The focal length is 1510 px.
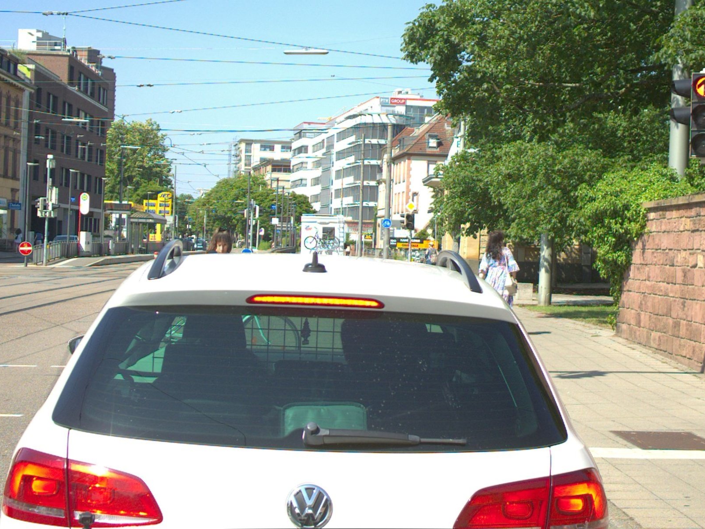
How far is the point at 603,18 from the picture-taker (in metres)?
23.2

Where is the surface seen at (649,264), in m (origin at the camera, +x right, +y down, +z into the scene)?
(4.29, -0.01, 21.82)

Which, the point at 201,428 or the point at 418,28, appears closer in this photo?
the point at 201,428

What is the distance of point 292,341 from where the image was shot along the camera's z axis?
3.85 metres

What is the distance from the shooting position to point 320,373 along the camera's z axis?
3.77 metres

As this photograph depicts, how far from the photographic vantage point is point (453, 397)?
374 cm

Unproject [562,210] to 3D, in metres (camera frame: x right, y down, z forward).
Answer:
(5.47, -1.39, 39.39)

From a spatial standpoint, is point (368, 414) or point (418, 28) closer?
point (368, 414)

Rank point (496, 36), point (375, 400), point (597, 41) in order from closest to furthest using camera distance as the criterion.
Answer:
point (375, 400) < point (496, 36) < point (597, 41)

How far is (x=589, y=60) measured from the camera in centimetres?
2616

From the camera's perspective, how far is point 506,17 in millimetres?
26140

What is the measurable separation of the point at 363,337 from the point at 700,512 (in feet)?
16.1

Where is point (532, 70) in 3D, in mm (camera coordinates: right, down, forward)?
(3024, -3247, 25448)

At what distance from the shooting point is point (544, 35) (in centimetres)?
2547

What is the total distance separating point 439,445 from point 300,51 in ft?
180

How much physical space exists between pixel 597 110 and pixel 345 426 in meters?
25.7

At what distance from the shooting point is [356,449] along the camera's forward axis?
12.4ft

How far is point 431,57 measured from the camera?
2782cm

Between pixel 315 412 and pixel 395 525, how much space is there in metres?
0.39

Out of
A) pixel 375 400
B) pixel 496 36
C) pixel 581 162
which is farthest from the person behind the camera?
pixel 581 162

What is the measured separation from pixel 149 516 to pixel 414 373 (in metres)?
0.75

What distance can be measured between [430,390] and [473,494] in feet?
0.89
